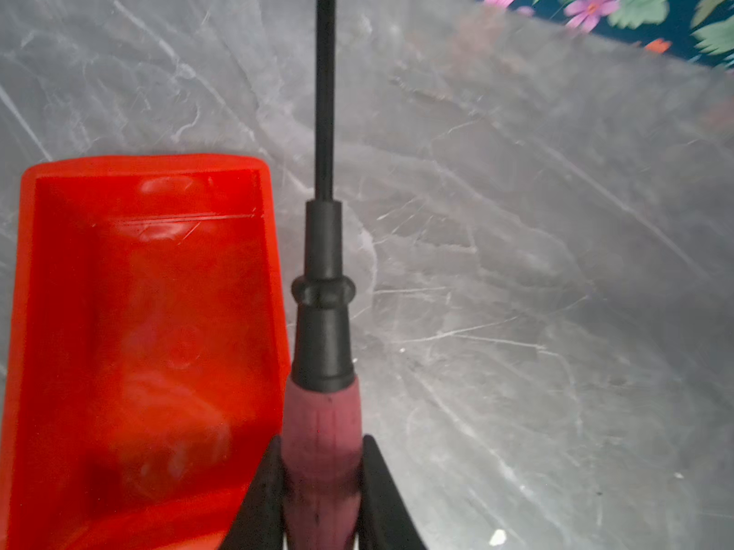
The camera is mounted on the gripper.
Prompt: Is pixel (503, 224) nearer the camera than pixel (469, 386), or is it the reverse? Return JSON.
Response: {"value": "pixel (469, 386)"}

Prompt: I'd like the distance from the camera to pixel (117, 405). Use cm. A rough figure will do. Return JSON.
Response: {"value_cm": 18}

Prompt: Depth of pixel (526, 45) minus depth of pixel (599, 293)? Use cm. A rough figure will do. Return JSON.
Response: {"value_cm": 8}

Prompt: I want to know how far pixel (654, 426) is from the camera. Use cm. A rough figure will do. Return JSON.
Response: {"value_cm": 30}

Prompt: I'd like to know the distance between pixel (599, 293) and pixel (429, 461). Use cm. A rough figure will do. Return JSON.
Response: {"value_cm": 23}

